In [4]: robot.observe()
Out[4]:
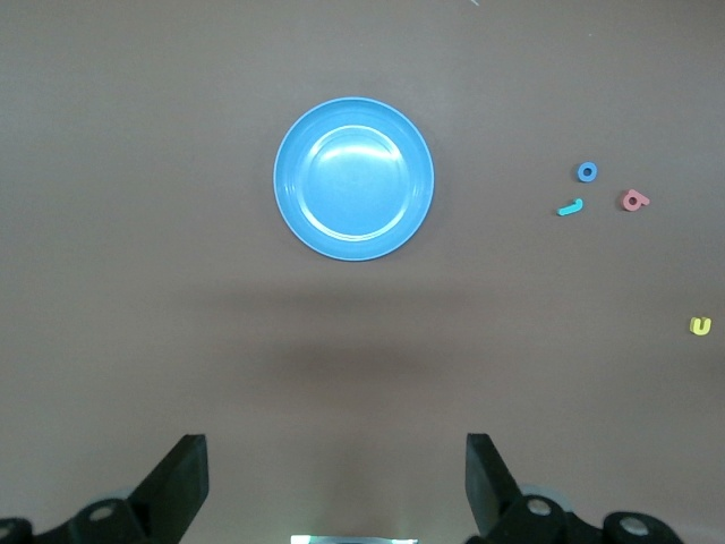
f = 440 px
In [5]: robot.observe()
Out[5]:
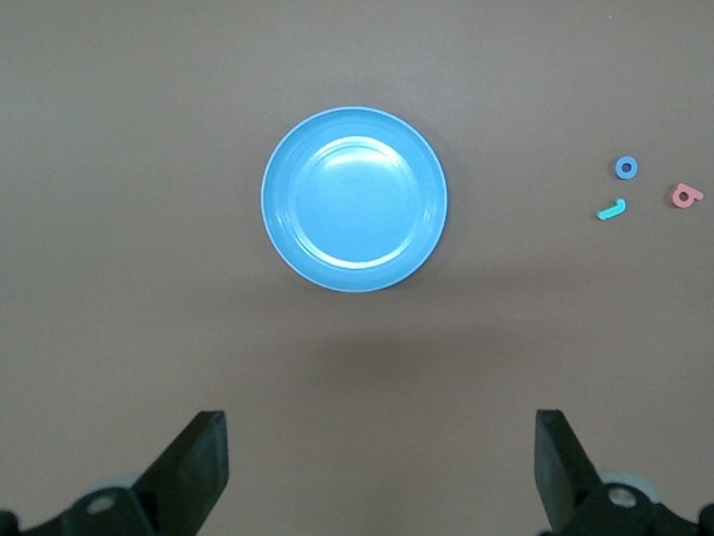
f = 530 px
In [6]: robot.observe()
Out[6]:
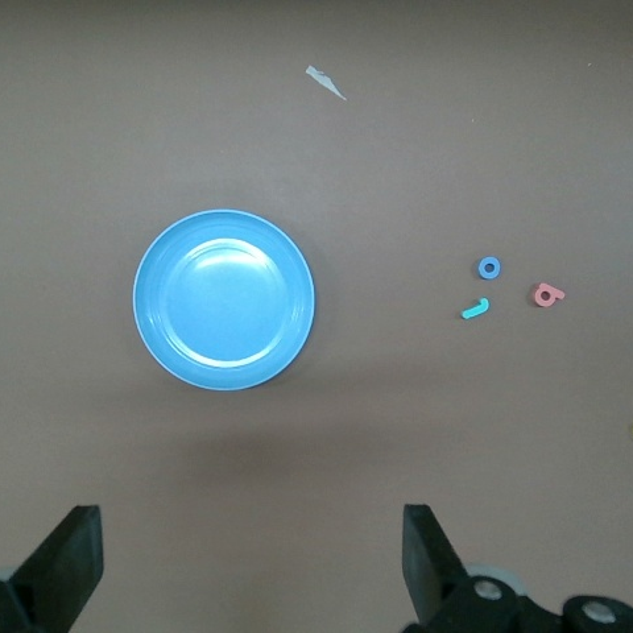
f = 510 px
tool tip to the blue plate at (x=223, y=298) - 0.426 metres
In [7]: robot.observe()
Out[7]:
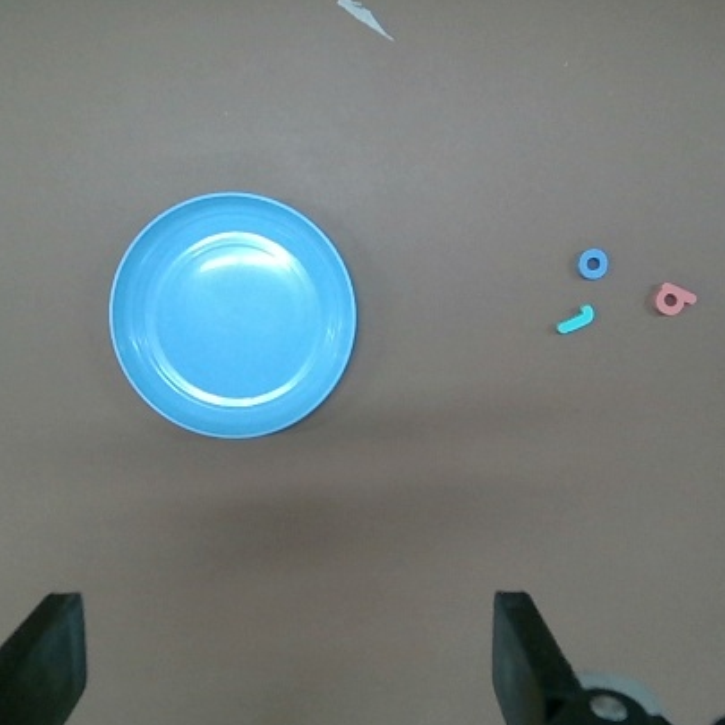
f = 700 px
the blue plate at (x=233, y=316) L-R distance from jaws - Left 0.075 metres
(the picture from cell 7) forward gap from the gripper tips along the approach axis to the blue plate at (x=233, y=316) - 0.419 metres
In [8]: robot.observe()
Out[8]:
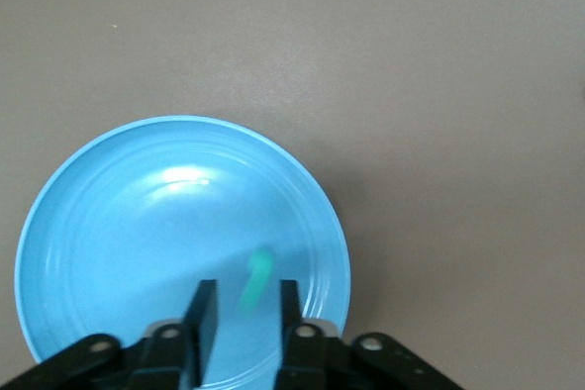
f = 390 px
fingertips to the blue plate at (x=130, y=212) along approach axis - 0.081 metres
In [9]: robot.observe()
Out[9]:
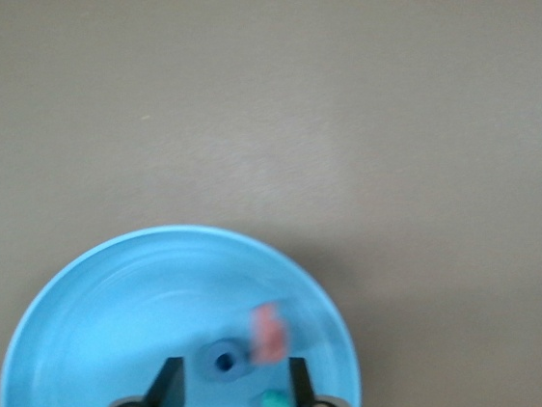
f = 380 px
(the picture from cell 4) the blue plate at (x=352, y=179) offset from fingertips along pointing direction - 0.412 metres
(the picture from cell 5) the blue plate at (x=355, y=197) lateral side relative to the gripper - Left
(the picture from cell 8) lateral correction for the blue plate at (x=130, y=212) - Left
